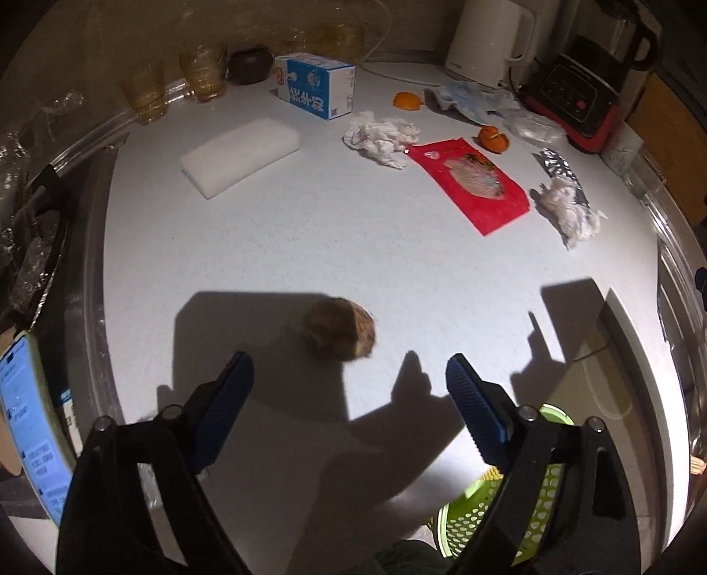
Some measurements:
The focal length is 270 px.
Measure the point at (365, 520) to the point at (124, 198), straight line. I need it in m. 0.326 metres
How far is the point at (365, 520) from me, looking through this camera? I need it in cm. 10.0 centimetres
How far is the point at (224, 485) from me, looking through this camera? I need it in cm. 10.2 centimetres
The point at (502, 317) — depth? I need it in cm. 16.2 centimetres
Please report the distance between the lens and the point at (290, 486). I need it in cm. 10.7 centimetres
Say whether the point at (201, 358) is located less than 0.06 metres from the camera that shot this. no
